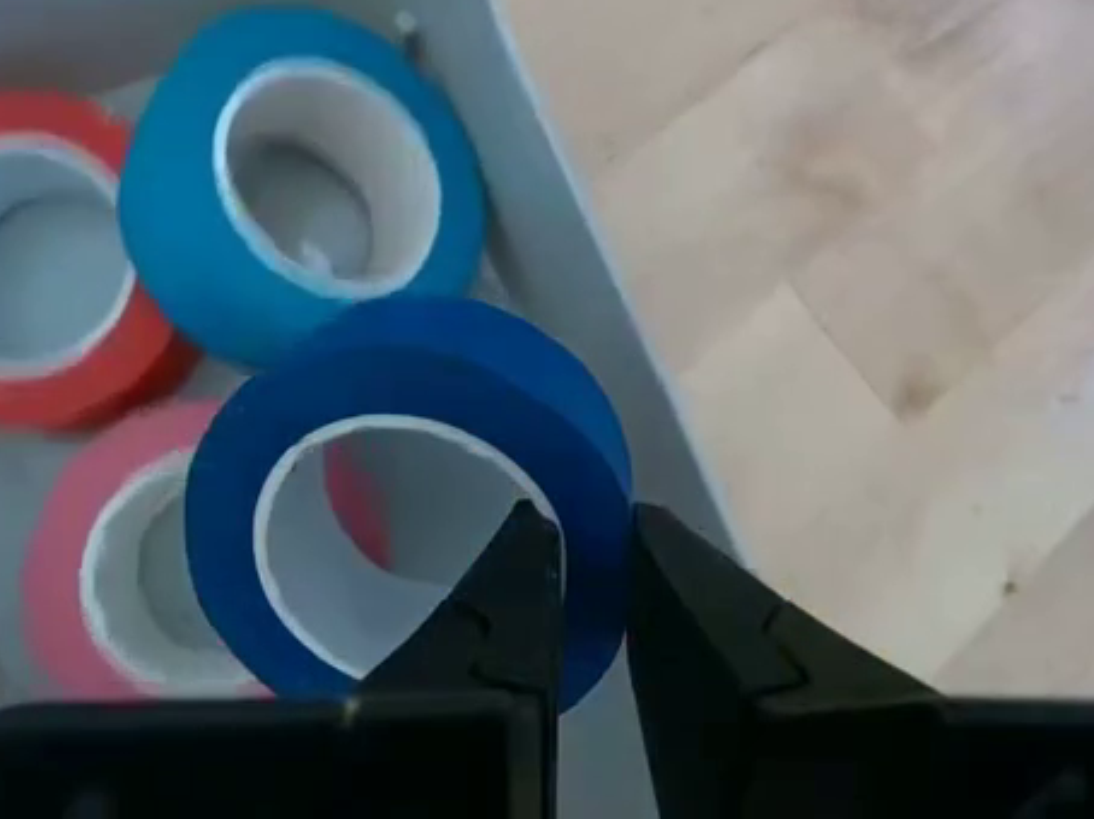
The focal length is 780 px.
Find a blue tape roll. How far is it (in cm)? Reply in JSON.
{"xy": [331, 95], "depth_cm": 13.9}
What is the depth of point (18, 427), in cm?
13.5
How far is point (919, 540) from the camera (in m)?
0.184
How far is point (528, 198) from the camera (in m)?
0.137
